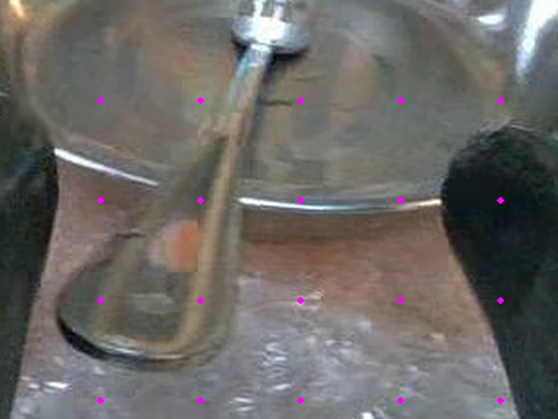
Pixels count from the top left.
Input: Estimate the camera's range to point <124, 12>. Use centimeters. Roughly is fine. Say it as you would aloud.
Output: Twenty-one centimetres.
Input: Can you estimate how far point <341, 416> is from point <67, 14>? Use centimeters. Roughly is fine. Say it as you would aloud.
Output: Thirteen centimetres.
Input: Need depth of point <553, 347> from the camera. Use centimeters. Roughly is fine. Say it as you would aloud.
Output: Eight centimetres.
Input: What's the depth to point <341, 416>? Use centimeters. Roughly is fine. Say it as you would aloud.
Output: Twelve centimetres.
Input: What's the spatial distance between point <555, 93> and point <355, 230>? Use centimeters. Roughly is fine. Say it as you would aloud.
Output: Six centimetres.
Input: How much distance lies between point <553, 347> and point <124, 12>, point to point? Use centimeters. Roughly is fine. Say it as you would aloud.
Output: Sixteen centimetres.
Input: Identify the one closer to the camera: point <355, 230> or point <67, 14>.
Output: Point <355, 230>.
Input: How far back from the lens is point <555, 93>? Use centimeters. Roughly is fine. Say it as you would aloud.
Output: Eighteen centimetres.
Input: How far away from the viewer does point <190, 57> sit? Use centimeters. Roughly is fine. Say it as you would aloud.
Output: Twenty centimetres.
